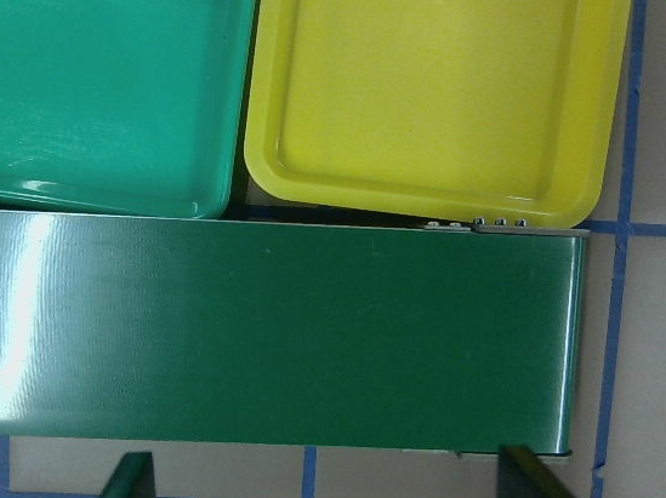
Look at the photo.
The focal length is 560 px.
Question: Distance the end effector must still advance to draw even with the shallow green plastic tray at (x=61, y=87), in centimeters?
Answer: Approx. 28.4 cm.

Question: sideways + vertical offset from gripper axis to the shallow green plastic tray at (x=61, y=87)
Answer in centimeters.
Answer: Left 17.8 cm, up 15.6 cm.

